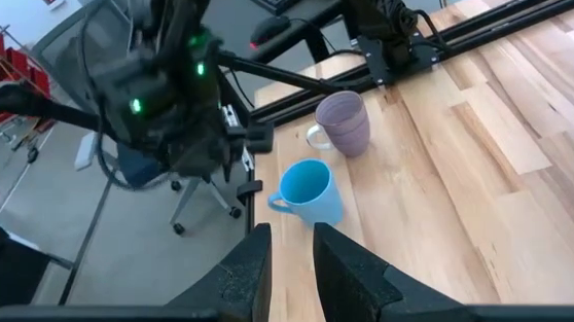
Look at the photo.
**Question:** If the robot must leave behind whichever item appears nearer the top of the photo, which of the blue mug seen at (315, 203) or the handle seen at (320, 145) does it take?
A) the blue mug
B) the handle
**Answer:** A) the blue mug

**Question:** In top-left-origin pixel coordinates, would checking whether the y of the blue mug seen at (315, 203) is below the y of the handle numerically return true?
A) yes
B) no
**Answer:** B) no

